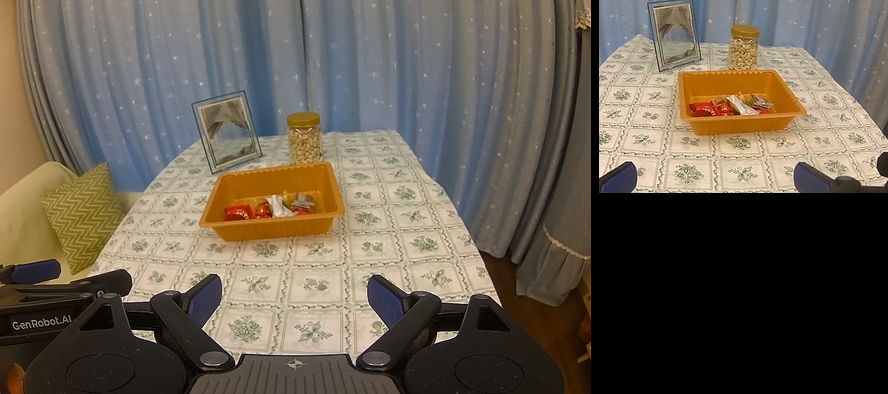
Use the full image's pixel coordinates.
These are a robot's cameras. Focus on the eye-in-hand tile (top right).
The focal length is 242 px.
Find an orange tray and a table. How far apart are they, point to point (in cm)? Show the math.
Orange tray: at (741, 124), depth ~ 49.8 cm
Table: at (657, 159), depth ~ 44.9 cm
Gap in the image plane ~ 17.8 cm
Depth gap = 49.8 - 44.9 = 4.9 cm
Straight-line distance = sqrt(gap in the image plane**2 + depth gap**2) = sqrt(17.8**2 + 4.9**2) = 18.5 cm
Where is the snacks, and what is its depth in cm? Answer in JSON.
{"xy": [732, 106], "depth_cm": 57.9}
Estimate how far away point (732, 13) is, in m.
0.958
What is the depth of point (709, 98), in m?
0.638
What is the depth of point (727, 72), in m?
0.636
